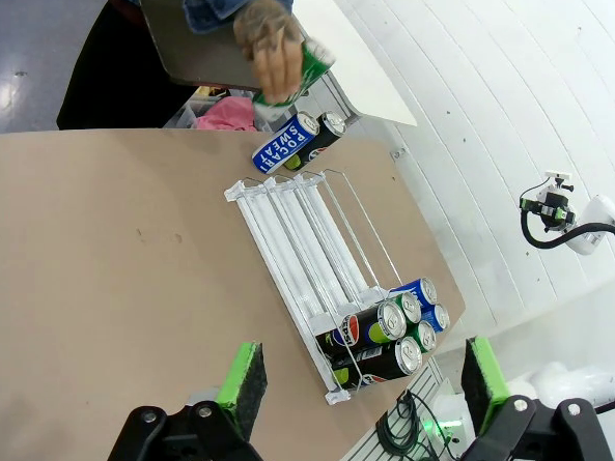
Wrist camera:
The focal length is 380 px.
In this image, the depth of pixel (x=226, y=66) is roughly 66.0 cm.
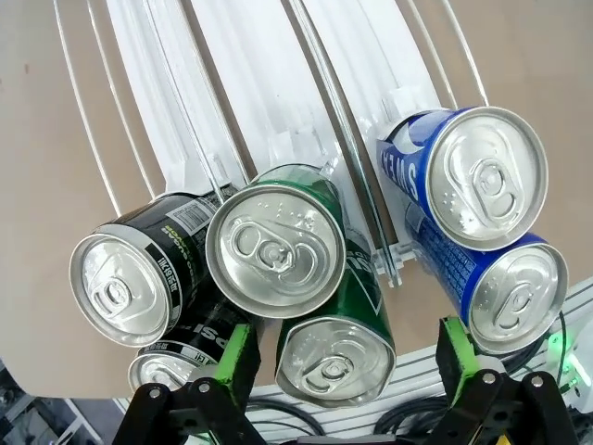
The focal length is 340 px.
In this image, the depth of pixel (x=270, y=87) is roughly 22.9 cm.
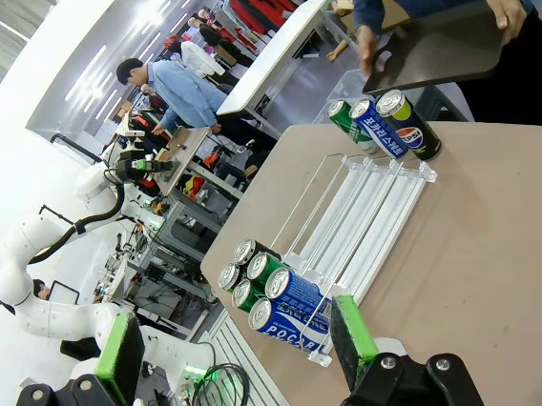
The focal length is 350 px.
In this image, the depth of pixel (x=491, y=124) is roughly 51.1 cm.
